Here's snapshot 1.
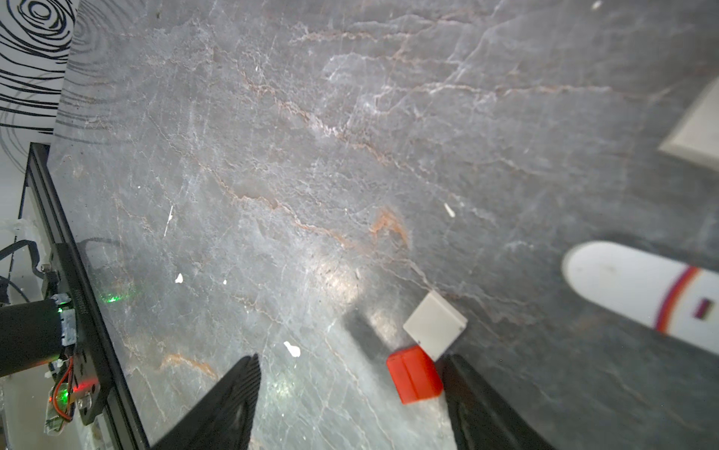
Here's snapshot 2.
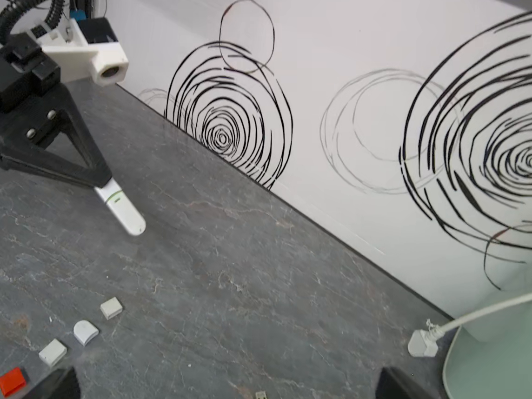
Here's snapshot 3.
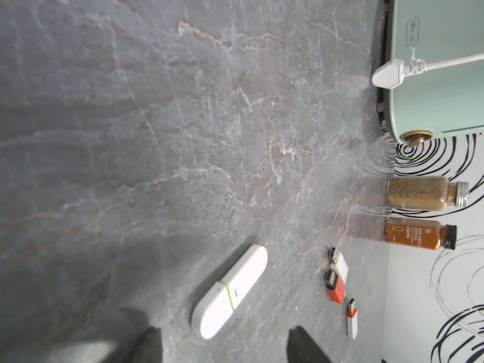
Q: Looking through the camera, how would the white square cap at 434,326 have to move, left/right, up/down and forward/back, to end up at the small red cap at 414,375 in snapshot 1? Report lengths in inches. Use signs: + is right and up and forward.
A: (-0.3, -0.7, 0.0)
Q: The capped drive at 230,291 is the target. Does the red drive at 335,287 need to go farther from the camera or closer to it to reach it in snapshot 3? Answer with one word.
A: closer
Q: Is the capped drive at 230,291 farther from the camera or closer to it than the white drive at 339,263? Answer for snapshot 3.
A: closer
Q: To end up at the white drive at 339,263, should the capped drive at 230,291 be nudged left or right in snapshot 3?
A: right
